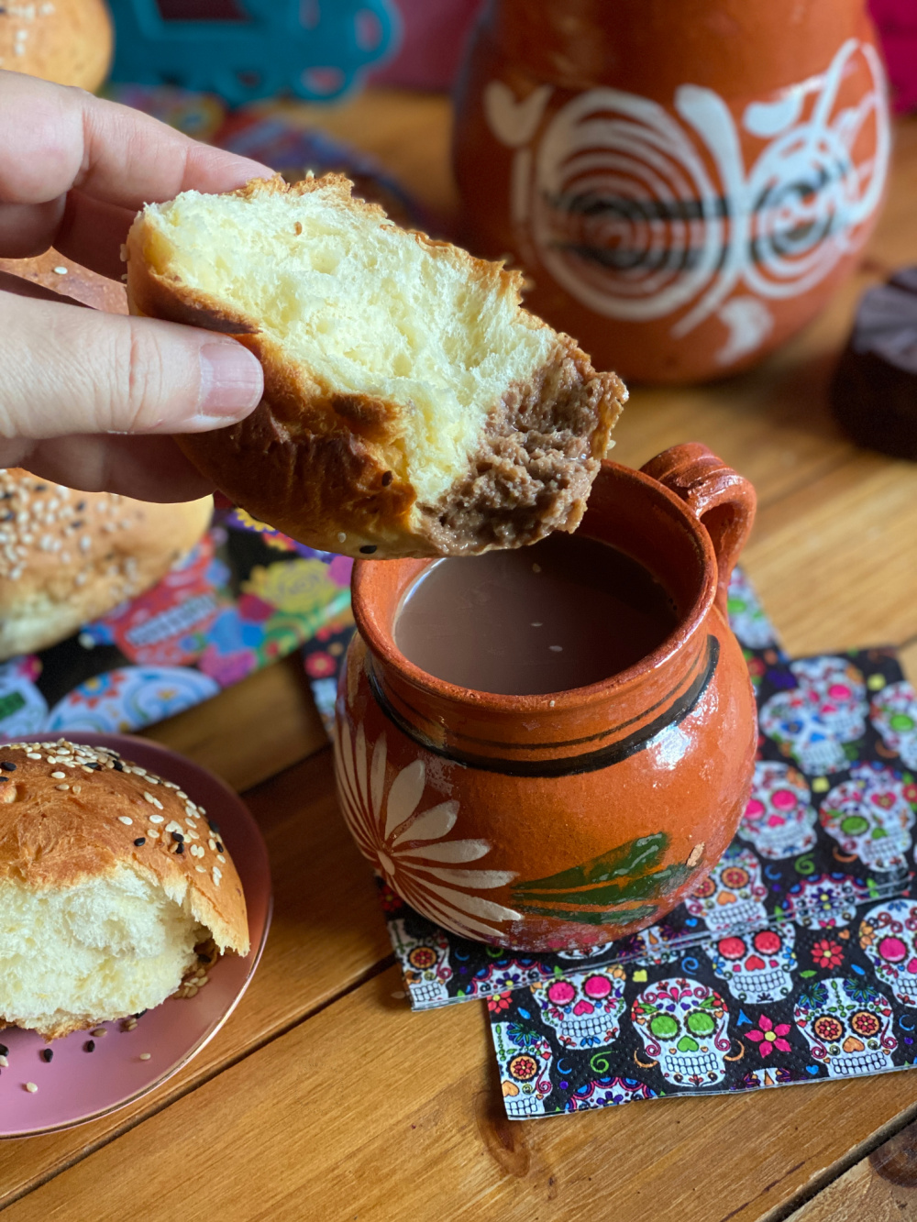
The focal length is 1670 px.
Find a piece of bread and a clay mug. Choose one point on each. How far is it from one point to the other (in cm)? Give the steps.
Piece of bread: at (374, 373), depth: about 32.4 cm
Clay mug: at (561, 756), depth: about 32.6 cm
Difference across the image: about 8.3 cm
Depth difference = 32.6 - 32.4 = 0.2 cm
Straight-line distance = sqrt(difference across the image^2 + depth difference^2) = sqrt(8.3^2 + 0.2^2) = 8.3 cm
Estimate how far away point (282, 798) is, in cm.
40.8
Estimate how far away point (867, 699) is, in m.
0.415
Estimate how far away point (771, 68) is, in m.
0.445
